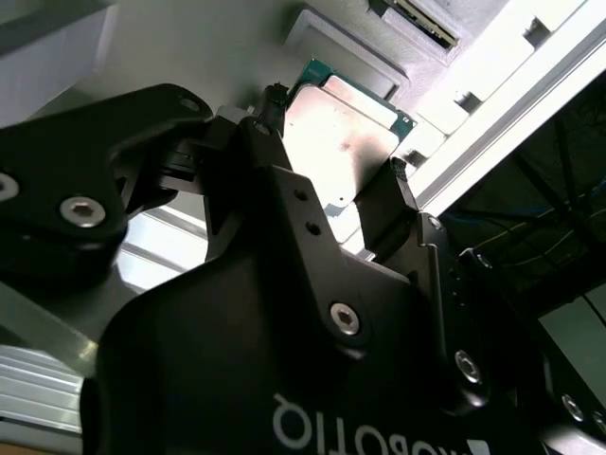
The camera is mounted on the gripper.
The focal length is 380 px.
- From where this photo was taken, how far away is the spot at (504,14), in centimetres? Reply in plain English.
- Along the camera's viewing axis, the spot at (504,14) is 17.0 cm out.
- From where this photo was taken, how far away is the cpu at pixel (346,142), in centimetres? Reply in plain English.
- Along the camera's viewing axis, the cpu at pixel (346,142) is 15.1 cm out.
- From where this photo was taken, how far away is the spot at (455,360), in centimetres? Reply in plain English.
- Along the camera's viewing axis, the spot at (455,360) is 7.7 cm out.
